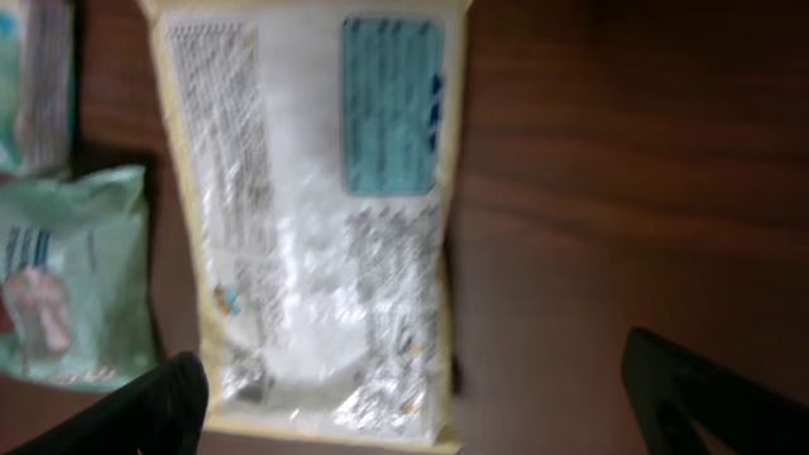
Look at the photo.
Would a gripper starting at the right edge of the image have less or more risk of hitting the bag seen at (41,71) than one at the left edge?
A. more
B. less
B
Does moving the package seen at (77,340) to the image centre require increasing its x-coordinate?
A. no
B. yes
B
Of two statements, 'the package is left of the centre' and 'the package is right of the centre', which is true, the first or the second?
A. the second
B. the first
B
